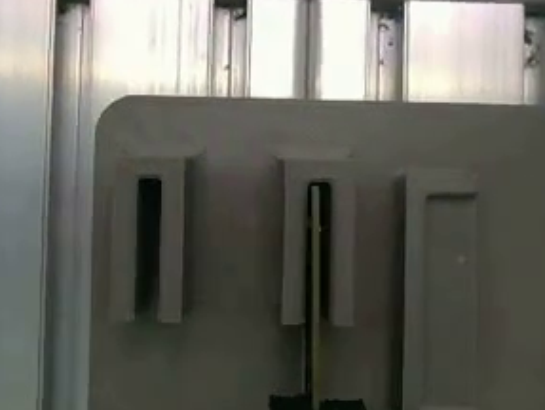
From where this photo was taken, how far away is the point at <198, 340>?
18.4 centimeters.

Compute the depth of the point at <135, 297> in camera coordinates.
16.0 centimeters.

Which would the camera see as farther away: the point at <337, 10> or the point at <325, 247>?
The point at <337, 10>.

In this picture, how far from the camera is the point at <97, 101>?
18.7 centimeters.

How far away does the point at <253, 188> sit from the point where this was shot?
18.2 centimeters.

Camera-to-point at <63, 18> range?
19.1 centimeters.

